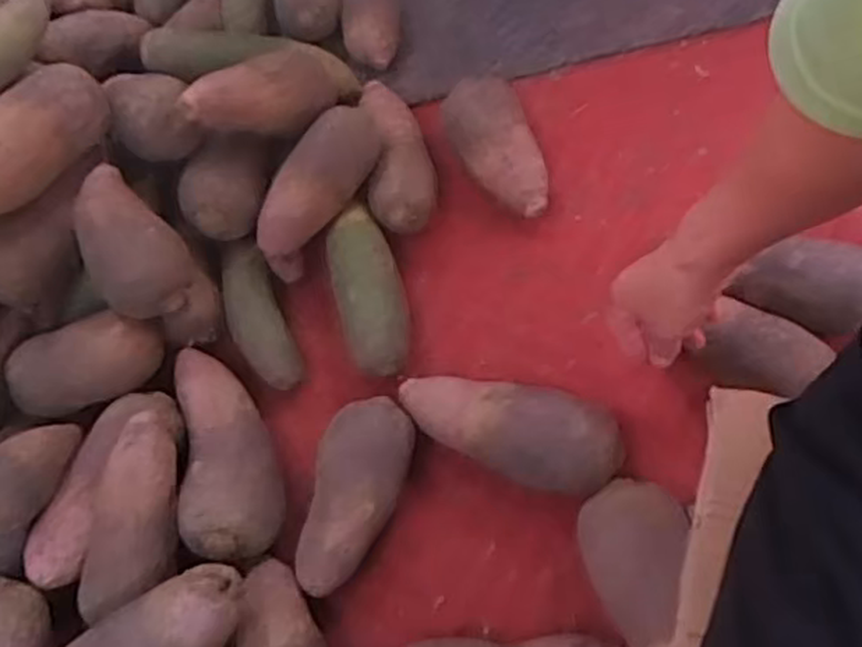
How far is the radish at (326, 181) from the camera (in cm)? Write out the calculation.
Edges: (367, 112), (263, 252)
Physical span ≈ 15.1 cm
Span in the image = √((367 - 263)² + (252 - 112)²) = 174 px
Focal length ≈ 800 px
Distance = focal length × physical span / span in the image = 800 × 15.1 / 174 = 69.4 cm
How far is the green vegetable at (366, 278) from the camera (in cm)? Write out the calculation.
Edges: (348, 206), (389, 376)
Physical span ≈ 15.4 cm
Span in the image = √((389 - 348)² + (376 - 206)²) = 175 px
Distance = focal length × physical span / span in the image = 800 × 15.4 / 175 = 70.4 cm
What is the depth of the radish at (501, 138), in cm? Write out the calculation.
Edges: (465, 78), (525, 217)
Physical span ≈ 14.2 cm
Span in the image = √((525 - 465)² + (217 - 78)²) = 151 px
Distance = focal length × physical span / span in the image = 800 × 14.2 / 151 = 75.2 cm
